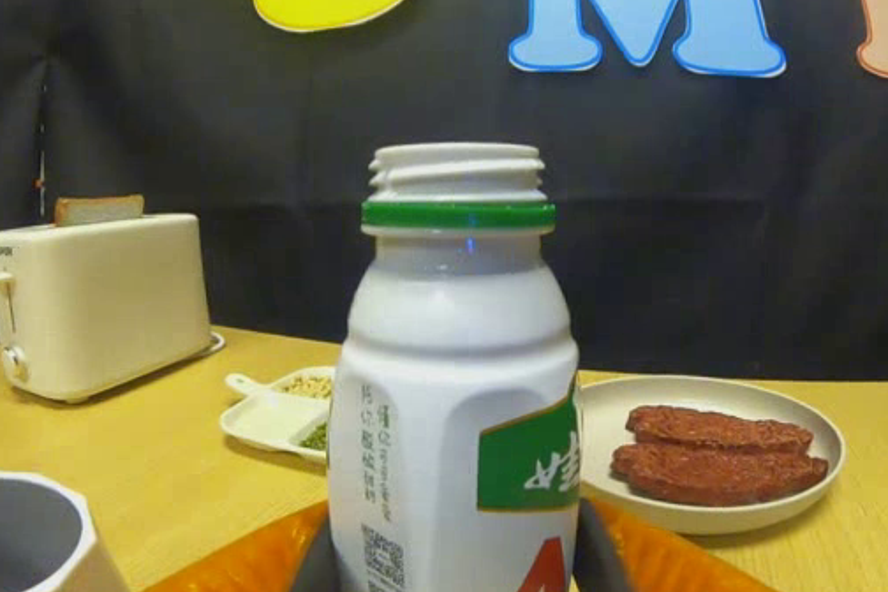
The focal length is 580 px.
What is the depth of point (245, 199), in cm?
73.4
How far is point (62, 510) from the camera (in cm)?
11.9
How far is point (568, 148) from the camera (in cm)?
61.2
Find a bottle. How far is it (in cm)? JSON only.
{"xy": [455, 457], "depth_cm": 9.2}
